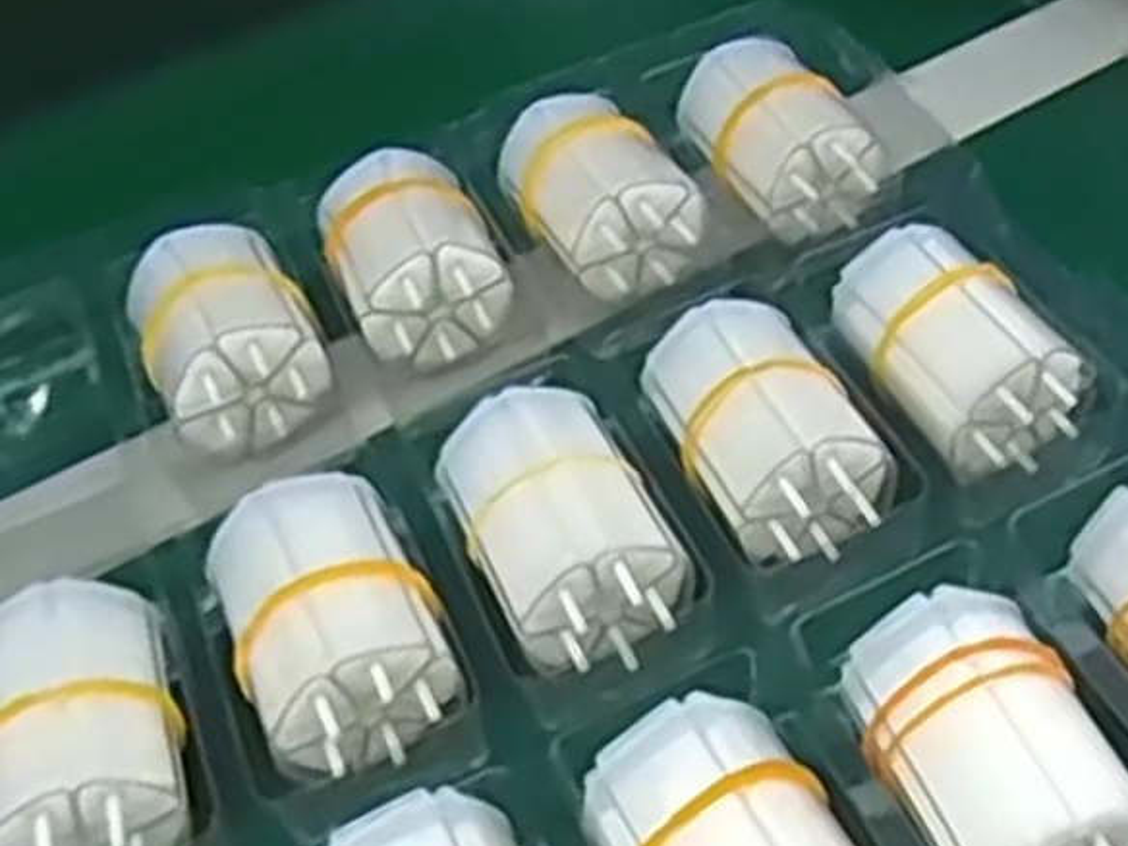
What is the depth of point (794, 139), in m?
0.41
